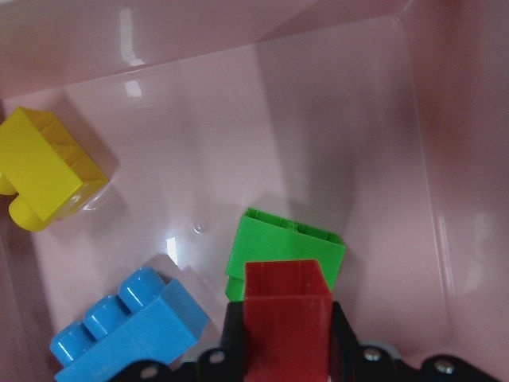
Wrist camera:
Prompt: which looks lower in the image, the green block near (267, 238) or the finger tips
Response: The finger tips are lower in the image.

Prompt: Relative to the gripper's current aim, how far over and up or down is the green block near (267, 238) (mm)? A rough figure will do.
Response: About 5 mm left and 23 mm up.

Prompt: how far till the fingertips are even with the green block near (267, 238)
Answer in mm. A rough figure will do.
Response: Roughly 60 mm.

